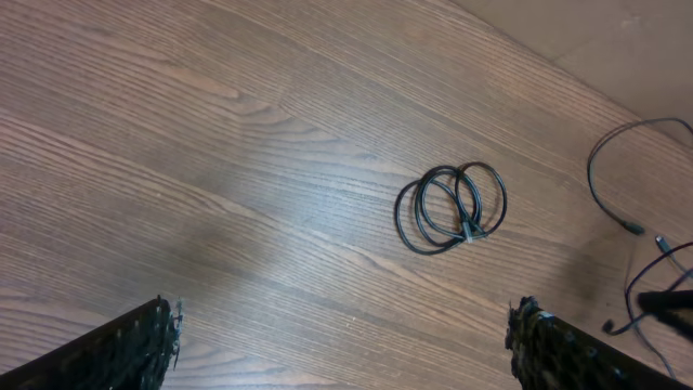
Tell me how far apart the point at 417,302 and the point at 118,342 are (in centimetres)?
43.2

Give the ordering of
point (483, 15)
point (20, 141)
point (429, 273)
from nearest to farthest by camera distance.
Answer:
point (20, 141), point (429, 273), point (483, 15)

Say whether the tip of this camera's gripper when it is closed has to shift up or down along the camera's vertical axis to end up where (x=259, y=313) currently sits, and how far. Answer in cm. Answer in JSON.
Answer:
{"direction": "down", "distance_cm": 10.5}

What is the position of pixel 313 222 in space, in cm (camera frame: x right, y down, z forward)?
(-4.2, 3.3, 43.4)

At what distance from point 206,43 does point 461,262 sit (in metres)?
0.43

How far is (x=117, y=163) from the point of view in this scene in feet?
1.24

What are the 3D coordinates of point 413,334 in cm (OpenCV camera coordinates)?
(8.6, 18.3, 46.3)

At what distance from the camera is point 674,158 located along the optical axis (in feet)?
1.99

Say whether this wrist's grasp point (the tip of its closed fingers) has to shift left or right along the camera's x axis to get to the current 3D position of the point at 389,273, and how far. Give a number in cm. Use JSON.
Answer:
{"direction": "right", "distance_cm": 5.5}

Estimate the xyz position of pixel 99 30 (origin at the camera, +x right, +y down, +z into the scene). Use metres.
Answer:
(-0.272, -0.180, 0.380)

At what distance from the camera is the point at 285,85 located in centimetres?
43.2

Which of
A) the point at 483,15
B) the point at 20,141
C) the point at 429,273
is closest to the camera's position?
the point at 20,141

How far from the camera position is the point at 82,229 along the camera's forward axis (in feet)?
1.21

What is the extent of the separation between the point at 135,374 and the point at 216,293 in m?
0.34

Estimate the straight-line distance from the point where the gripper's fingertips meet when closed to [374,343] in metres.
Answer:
0.39

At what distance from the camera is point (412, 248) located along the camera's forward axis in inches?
18.36

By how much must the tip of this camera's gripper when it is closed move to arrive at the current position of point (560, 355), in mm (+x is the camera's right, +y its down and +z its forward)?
(48, 2, -18)

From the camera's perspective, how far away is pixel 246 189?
0.41 m

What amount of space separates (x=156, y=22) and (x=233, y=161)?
179 mm

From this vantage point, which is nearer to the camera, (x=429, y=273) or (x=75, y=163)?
(x=75, y=163)

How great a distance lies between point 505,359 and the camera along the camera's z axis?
0.50 meters

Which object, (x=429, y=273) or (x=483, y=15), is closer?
(x=429, y=273)

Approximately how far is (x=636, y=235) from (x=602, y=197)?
0.09 m

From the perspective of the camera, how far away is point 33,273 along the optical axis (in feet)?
1.16

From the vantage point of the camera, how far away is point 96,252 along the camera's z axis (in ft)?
1.22

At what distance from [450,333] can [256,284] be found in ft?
0.89

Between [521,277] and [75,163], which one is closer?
[75,163]
